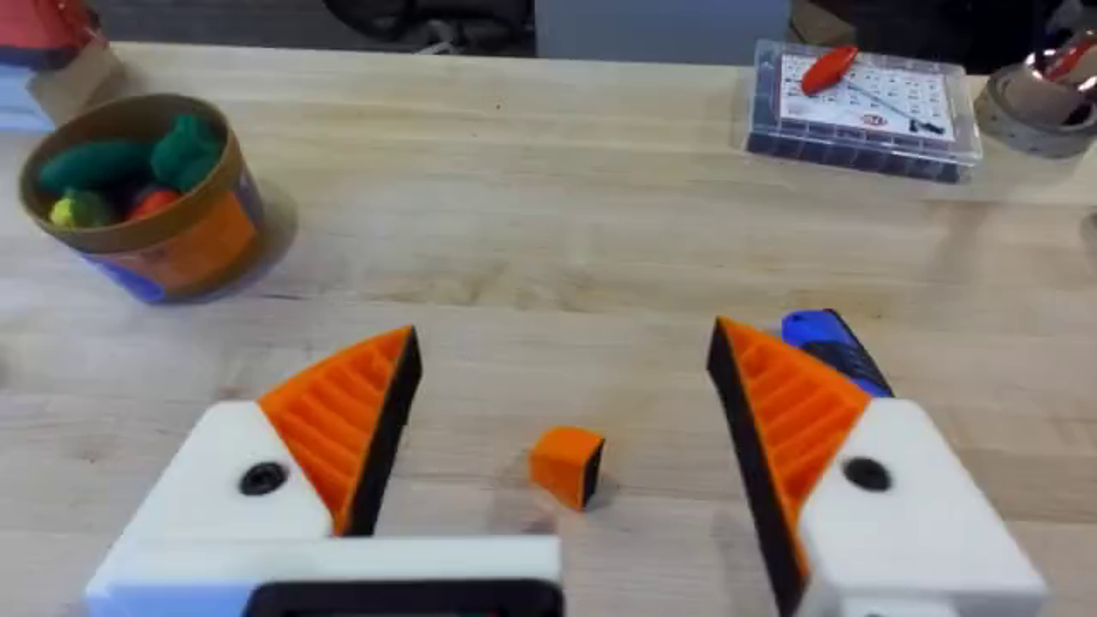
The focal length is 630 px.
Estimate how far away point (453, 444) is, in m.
0.42
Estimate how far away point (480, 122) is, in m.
0.60
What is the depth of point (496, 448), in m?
0.42
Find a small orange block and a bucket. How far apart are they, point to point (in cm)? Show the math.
Small orange block: pixel (566, 456), depth ≈ 33.4 cm
Bucket: pixel (173, 254), depth ≈ 43.4 cm
Offset in the image plane ≈ 29.4 cm
Depth offset = 43.4 - 33.4 = 10.0 cm
Distance = sqrt(offset in the image plane^2 + depth offset^2) = sqrt(29.4^2 + 10.0^2) = 31.1 cm
